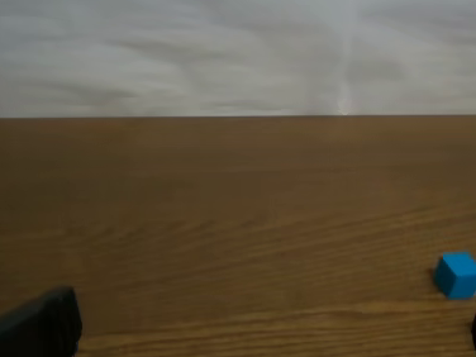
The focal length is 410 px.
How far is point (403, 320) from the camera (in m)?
0.321
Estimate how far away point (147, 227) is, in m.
0.396
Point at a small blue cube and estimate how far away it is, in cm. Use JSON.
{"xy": [460, 272], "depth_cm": 33.6}
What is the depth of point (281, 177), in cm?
49.3
